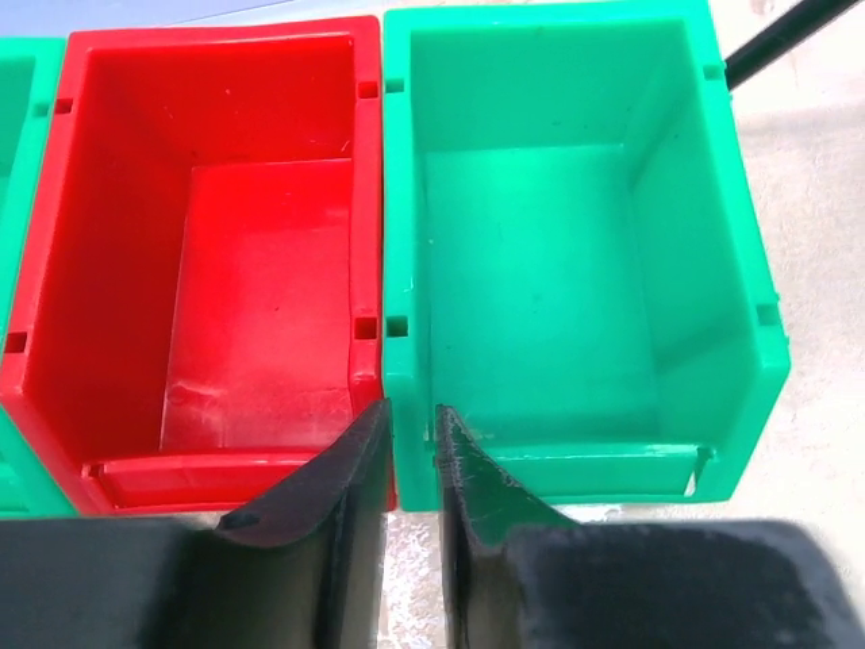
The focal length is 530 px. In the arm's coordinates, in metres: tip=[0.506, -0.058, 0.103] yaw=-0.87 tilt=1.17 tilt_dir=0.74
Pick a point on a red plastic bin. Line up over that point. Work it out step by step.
Red plastic bin: pixel (196, 311)
Where the gripper would land: (418, 424)
Offset right in the picture ≈ -0.113 m
Offset up in the picture ≈ 0.063 m
Picture right, in the arm's axes = (cos(yaw), sin(yaw)) = (cos(-0.87), sin(-0.87)) = (0.645, -0.764)
Picture up, in the arm's axes = (-sin(yaw), cos(yaw)) = (0.764, 0.645)
Move = offset right × picture right + offset up × picture up = -0.113 × (0.645, -0.764) + 0.063 × (0.764, 0.645) = (-0.025, 0.127) m
Target = tip + move = (0.506, -0.058) + (-0.025, 0.127) = (0.481, 0.069) m
Distance to move = √((-0.025)² + 0.127²) = 0.129 m
Lined up to begin with (within 0.02 m)? 0.129 ≥ 0.02, so no
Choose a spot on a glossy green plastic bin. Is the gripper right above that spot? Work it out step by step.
Glossy green plastic bin: pixel (581, 298)
Where the gripper would land: (418, 424)
Offset right in the picture ≈ 0.067 m
Offset up in the picture ≈ 0.067 m
Picture right, in the arm's axes = (cos(yaw), sin(yaw)) = (cos(-0.87), sin(-0.87)) = (0.645, -0.764)
Picture up, in the arm's axes = (-sin(yaw), cos(yaw)) = (0.764, 0.645)
Move = offset right × picture right + offset up × picture up = 0.067 × (0.645, -0.764) + 0.067 × (0.764, 0.645) = (0.094, -0.008) m
Target = tip + move = (0.506, -0.058) + (0.094, -0.008) = (0.600, -0.066) m
Distance to move = √(0.094² + (-0.008)²) = 0.094 m
Lined up (within 0.02 m)? 0.094 ≥ 0.02, so no
